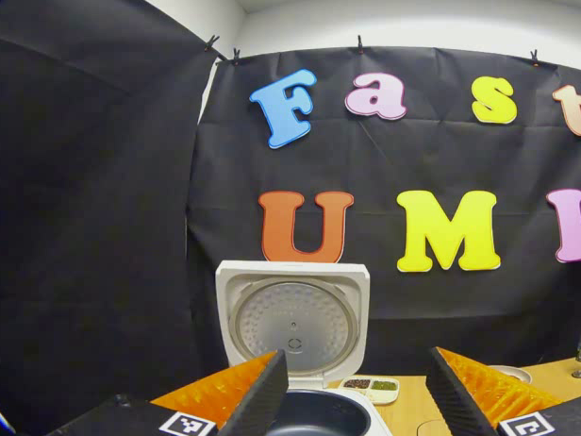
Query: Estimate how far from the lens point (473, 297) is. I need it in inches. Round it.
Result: Roughly 30 inches
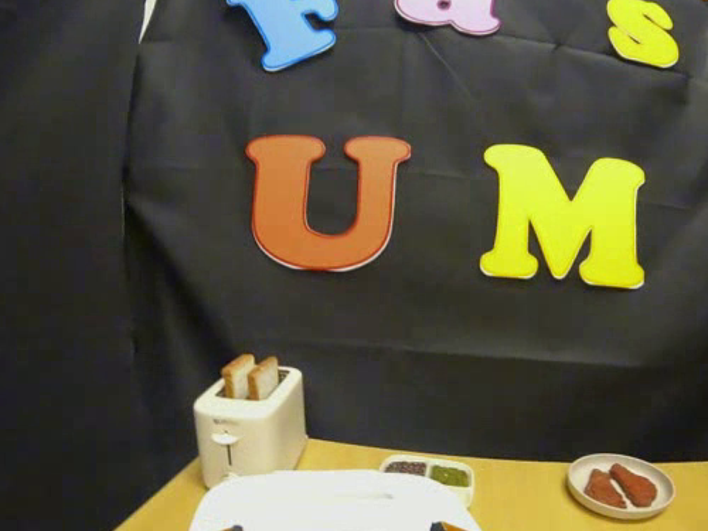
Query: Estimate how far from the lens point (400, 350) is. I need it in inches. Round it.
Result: Roughly 32 inches
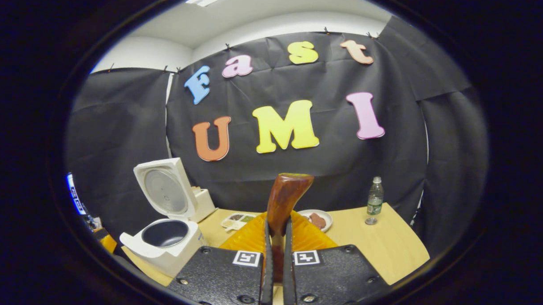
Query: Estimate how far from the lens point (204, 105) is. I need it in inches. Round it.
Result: Roughly 36 inches
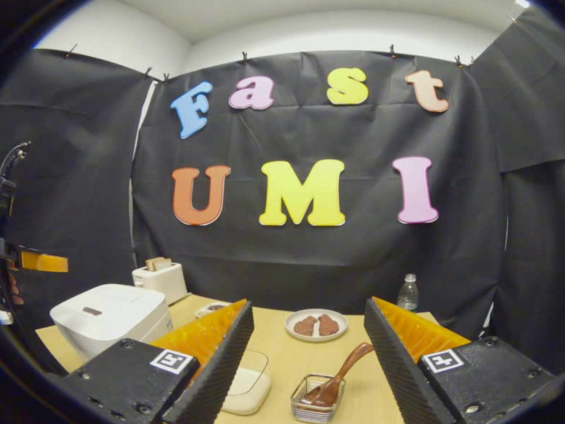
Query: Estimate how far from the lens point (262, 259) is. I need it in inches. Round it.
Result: Roughly 38 inches
